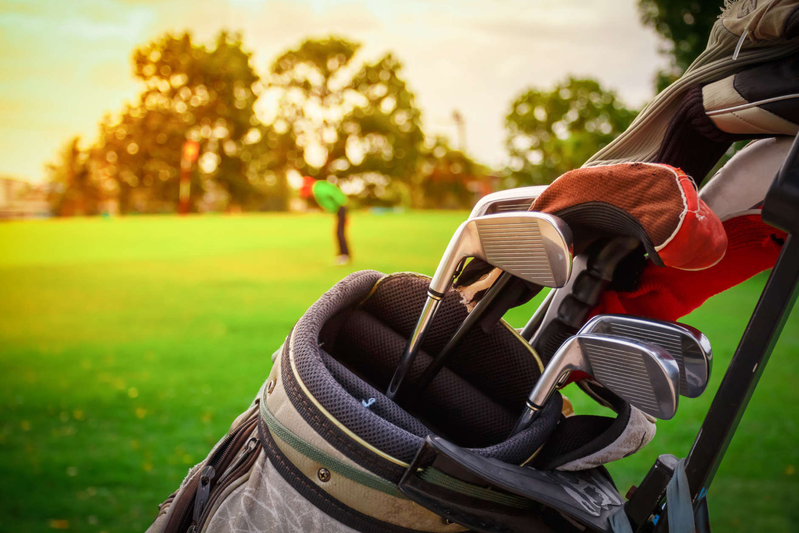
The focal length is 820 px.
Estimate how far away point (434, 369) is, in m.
0.68
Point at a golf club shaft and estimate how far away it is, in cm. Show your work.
Location: (463, 331)
Edge pixels: (418, 390), (507, 273)
Size in pixels = √((507 − 418)² + (390 − 273)²) = 147 px
True size ≈ 11.9 cm
Depth = focal length × true size ÷ size in pixels = 820 × 11.9 ÷ 147 = 66.4 cm
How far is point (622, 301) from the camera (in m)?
0.72
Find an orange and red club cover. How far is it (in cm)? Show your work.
Location: (639, 211)
Edge pixels: (550, 185), (725, 236)
Size in pixels = √((725 − 550)² + (236 − 185)²) = 182 px
True size ≈ 12.2 cm
Depth = focal length × true size ÷ size in pixels = 820 × 12.2 ÷ 182 = 55.0 cm
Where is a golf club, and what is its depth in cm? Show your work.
Location: (499, 250)
Edge pixels: (386, 391), (559, 218)
Size in pixels = √((559 − 386)² + (391 − 218)²) = 245 px
True size ≈ 17.8 cm
Depth = focal length × true size ÷ size in pixels = 820 × 17.8 ÷ 245 = 59.6 cm
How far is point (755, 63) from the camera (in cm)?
56.3
